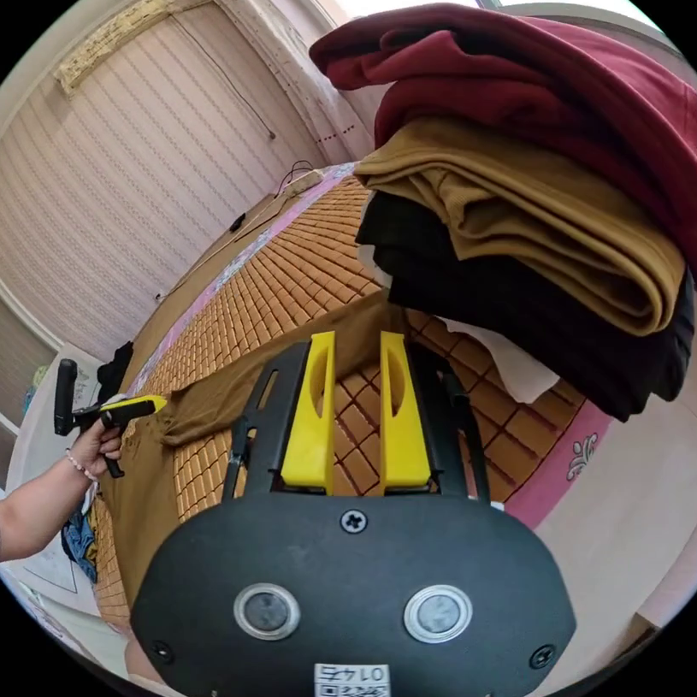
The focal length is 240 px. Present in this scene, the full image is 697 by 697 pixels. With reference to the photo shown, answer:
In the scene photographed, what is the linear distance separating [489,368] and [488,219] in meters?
0.144

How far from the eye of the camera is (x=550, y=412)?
146 mm

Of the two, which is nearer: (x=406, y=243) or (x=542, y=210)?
(x=542, y=210)

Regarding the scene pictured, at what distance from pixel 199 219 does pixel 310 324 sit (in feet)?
5.560

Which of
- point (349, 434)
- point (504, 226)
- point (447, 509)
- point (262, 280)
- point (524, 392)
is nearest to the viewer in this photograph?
point (447, 509)

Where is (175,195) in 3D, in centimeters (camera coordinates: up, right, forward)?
(103.3, -121.0, 119.3)

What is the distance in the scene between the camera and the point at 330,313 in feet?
1.097

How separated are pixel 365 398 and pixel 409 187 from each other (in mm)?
193

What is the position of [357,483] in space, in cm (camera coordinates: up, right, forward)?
(-12.2, 0.8, 19.9)

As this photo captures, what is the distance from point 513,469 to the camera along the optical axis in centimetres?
14.4

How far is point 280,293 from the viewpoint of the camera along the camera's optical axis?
479 millimetres

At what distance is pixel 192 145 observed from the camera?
104.8 centimetres

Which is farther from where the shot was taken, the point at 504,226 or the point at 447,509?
the point at 504,226

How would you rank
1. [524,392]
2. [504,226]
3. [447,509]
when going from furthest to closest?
[524,392]
[504,226]
[447,509]

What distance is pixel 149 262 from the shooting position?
134.2cm

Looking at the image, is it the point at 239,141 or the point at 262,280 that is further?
the point at 239,141

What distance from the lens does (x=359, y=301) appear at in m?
0.315

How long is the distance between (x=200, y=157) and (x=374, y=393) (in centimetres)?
190.7

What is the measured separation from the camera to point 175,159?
41.18 inches

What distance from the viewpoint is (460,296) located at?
132 millimetres

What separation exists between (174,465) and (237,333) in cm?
30.7

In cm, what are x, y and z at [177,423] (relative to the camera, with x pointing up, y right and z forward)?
(-16.0, -35.3, 41.3)

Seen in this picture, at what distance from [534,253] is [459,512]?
9.9 centimetres
